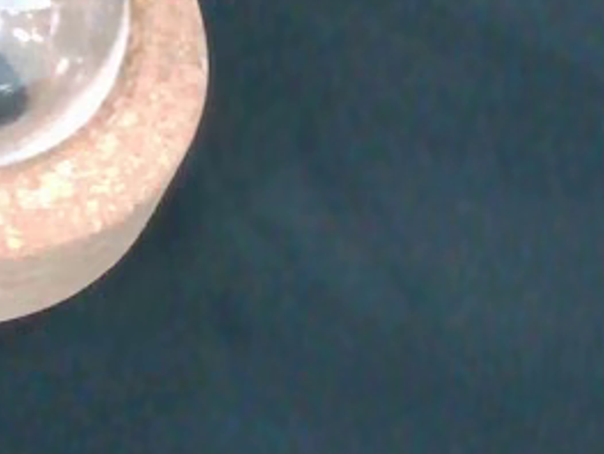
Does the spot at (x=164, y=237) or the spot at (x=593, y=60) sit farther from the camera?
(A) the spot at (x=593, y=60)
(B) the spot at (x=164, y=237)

A

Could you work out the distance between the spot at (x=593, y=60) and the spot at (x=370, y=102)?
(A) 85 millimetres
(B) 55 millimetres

B

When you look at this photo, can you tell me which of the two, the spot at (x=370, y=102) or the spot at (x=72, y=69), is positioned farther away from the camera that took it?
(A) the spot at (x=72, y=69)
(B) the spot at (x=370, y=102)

B

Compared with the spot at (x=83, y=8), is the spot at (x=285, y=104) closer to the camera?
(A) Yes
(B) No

B

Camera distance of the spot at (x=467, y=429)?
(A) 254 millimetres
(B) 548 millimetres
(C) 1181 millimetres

A

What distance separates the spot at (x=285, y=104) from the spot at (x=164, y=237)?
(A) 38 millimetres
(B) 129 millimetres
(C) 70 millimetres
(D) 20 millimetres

A

